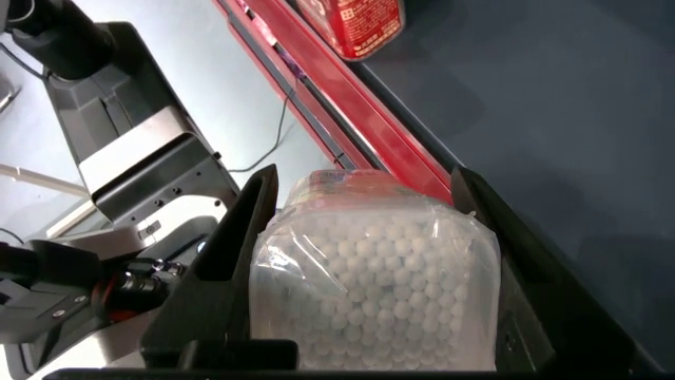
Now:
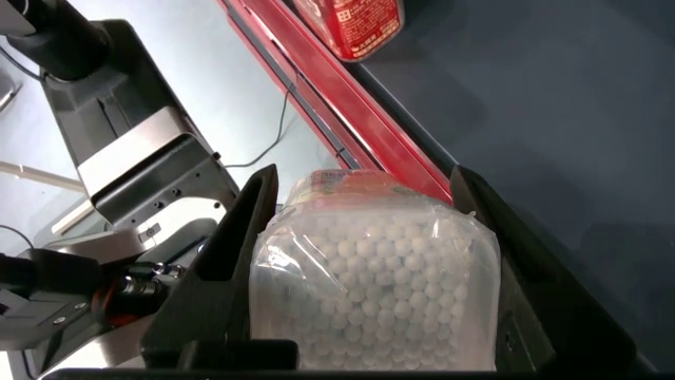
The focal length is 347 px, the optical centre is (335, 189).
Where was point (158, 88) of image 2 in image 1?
[161, 88]
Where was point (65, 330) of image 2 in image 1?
[64, 324]
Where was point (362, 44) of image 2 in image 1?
[364, 43]
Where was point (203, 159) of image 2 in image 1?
[203, 159]
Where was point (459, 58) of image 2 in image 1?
[457, 57]
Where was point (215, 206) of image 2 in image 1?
[216, 204]
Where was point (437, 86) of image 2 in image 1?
[436, 83]
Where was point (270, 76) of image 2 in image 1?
[269, 83]
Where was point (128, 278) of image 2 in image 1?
[127, 273]
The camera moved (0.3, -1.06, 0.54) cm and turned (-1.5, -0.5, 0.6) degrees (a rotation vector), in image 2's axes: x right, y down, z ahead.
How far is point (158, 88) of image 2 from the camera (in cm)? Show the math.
Match in image 1: (161, 88)
Lens distortion: small
Without the rotation = (161, 88) rotated by (1.5, 0.5, -0.6) degrees = (162, 80)
Shift in y = 80 - 88 = -8 px, too small to triangulate
Estimated depth ~ 45.7 cm
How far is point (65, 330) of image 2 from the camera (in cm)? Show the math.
Match in image 1: (64, 324)
Lens distortion: small
Without the rotation = (64, 324) rotated by (1.5, 0.5, -0.6) degrees = (73, 316)
Shift in y = 316 - 330 = -14 px
Pixels from centre = 316 - 189 = 127 px
Depth = (focal length * move down - pixels from centre * move ahead) / shift = (347 * (-1.06) - 127 * 0.54) / (-14) = (-367.82 - 68.58) / (-14) = -436.4 / (-14) = 31.2 cm
